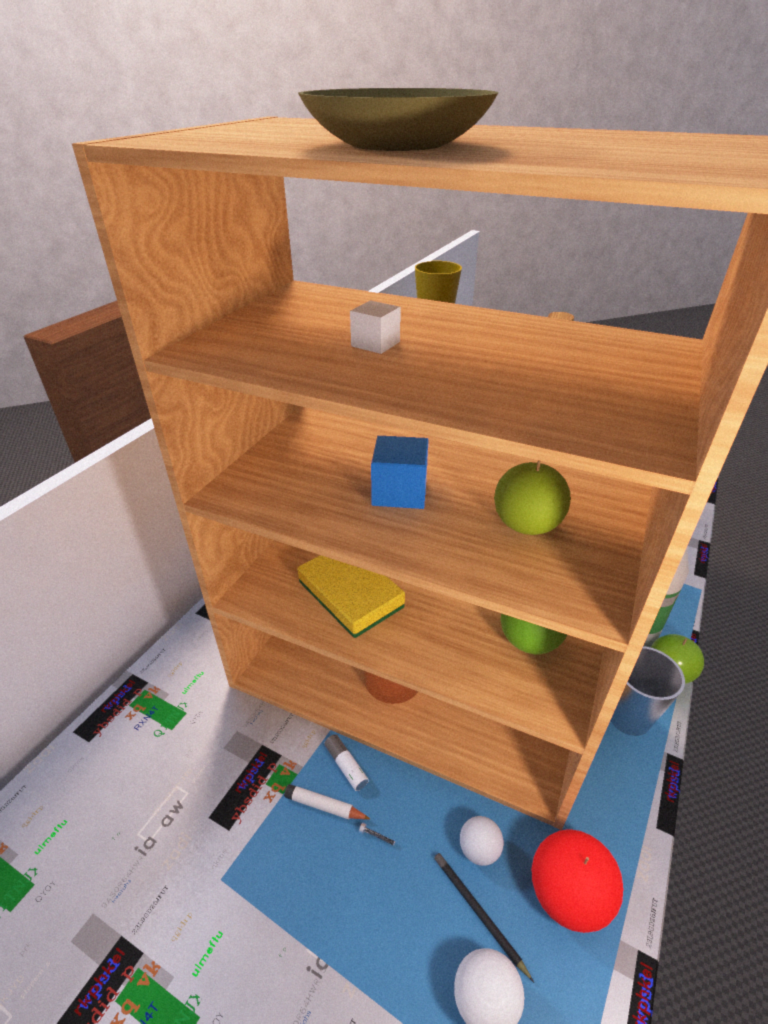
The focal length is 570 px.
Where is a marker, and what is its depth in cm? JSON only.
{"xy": [323, 803], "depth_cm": 60.6}
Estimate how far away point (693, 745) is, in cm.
130.6
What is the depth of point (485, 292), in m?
3.04
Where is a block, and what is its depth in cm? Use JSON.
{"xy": [399, 471], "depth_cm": 51.3}
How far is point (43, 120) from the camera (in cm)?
205.2
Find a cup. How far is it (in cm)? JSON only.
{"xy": [652, 682], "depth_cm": 68.3}
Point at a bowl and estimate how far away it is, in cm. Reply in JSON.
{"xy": [398, 115], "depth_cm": 30.4}
